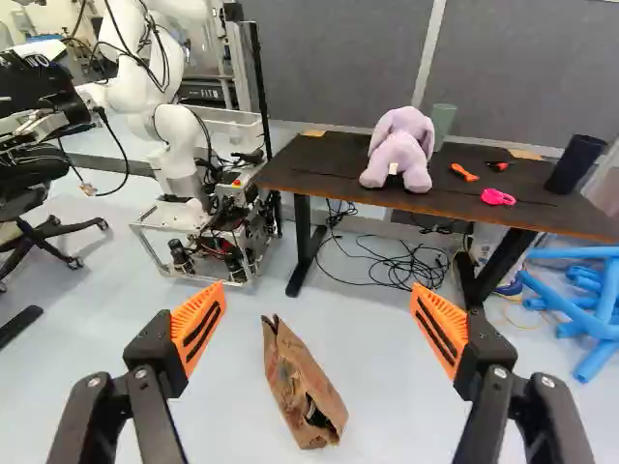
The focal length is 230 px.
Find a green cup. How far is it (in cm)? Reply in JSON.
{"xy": [444, 127], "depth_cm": 93.6}
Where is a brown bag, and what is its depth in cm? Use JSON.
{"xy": [304, 395], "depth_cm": 59.9}
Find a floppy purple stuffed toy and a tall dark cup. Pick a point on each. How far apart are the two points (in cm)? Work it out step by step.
Floppy purple stuffed toy: at (399, 153), depth ≈ 66.5 cm
Tall dark cup: at (575, 164), depth ≈ 70.2 cm
Gap across the image ≈ 57.9 cm
Depth gap = 70.2 − 66.5 = 3.7 cm
Total distance = √(gap across the image² + depth gap²) = √(57.9² + 3.7²) = 58.0 cm
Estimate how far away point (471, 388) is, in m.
0.11
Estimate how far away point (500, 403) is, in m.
0.09
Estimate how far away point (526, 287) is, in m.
1.23
